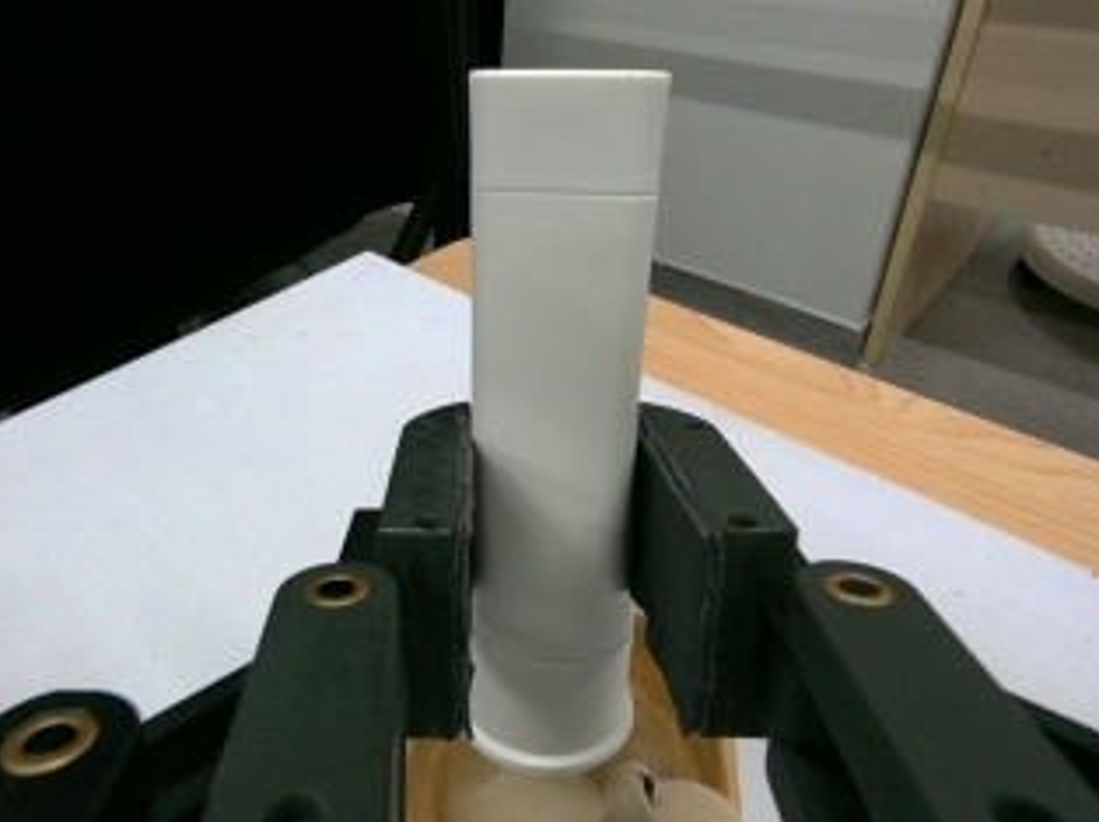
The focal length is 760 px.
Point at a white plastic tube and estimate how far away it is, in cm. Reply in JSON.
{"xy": [565, 124], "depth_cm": 7.4}
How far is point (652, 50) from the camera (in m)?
1.373
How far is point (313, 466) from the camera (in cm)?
33.2
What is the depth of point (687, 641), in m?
0.078
